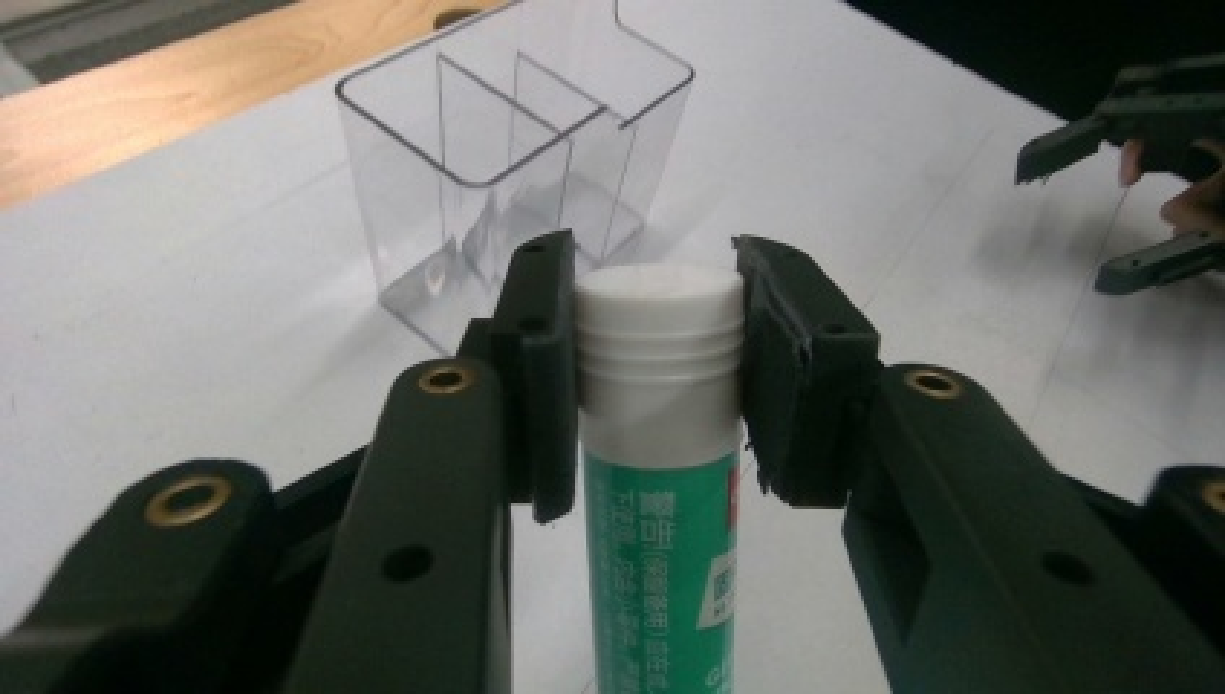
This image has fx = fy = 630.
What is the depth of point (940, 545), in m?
0.06
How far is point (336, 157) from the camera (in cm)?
31.2
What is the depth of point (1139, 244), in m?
0.39
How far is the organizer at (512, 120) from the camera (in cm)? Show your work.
Physical size ≈ 13.9 cm
Opposite edges: (364, 230), (691, 76)
Size in the image = √((691 − 364)² + (230 − 76)²) = 361 px
Distance from the camera = focal length × physical size ÷ size in the image = 630 × 13.9 ÷ 361 = 24.3 cm
